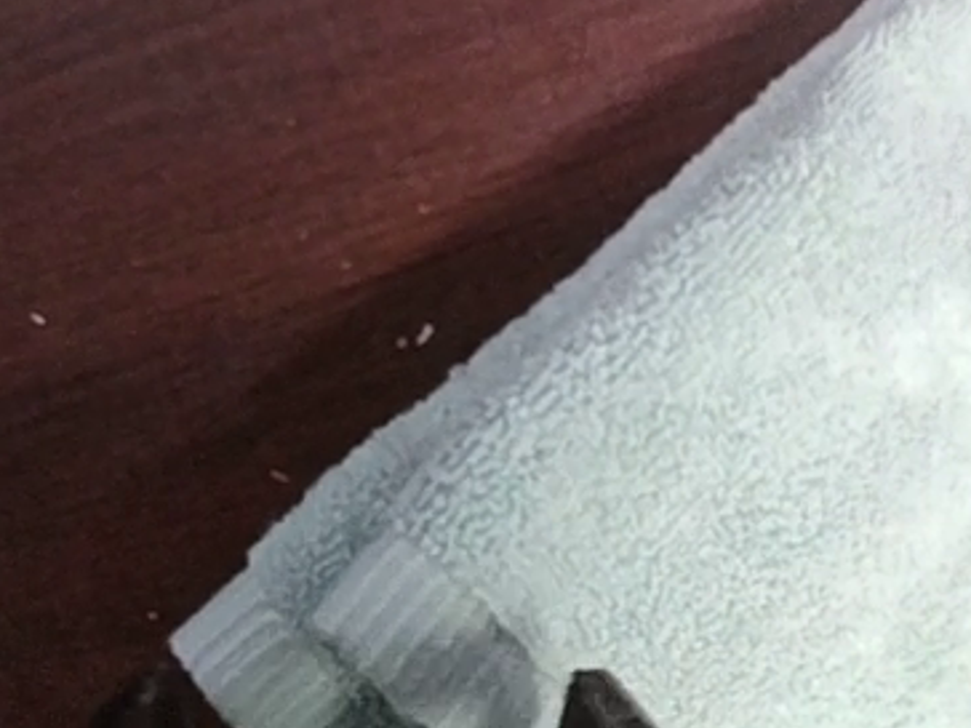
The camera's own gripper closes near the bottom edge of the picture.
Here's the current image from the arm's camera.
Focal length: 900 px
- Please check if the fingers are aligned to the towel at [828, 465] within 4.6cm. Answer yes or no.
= no
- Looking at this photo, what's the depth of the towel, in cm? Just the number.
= 12
